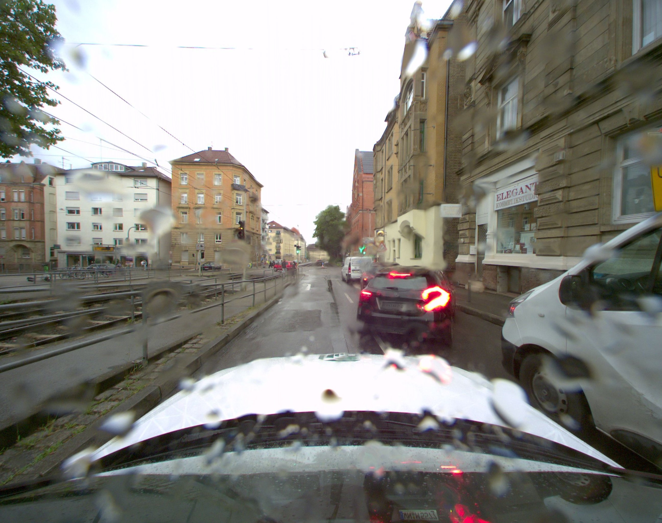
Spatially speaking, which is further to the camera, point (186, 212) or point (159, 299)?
point (186, 212)

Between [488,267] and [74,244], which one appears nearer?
[488,267]

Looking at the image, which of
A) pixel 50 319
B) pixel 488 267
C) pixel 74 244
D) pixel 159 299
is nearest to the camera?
pixel 50 319

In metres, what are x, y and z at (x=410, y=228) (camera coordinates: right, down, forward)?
(5.73, -2.35, 18.99)

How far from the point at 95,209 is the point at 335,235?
53.9 meters

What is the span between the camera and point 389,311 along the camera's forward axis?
4.45 m

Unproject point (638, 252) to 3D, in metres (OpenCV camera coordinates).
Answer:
(1.94, -0.04, 1.58)

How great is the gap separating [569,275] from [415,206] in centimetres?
1517

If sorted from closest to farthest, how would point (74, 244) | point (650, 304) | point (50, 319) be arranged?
point (650, 304) → point (50, 319) → point (74, 244)

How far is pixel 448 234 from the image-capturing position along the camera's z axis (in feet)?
49.4

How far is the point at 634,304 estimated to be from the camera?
161 centimetres

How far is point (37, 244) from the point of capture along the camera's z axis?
4539 cm

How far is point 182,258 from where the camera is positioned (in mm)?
46703

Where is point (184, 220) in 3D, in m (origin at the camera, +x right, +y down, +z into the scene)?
(-28.42, -7.27, 46.40)

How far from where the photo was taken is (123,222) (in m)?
45.8

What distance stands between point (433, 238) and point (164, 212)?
5276 centimetres

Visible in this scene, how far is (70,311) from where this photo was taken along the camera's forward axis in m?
8.25

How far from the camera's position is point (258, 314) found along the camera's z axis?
6.92m

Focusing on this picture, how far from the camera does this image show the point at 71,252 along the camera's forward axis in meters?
45.6

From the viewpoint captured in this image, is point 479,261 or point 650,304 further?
point 479,261

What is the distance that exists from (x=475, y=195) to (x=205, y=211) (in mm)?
46902

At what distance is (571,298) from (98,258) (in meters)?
63.4

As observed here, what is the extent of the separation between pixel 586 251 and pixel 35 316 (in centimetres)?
1218
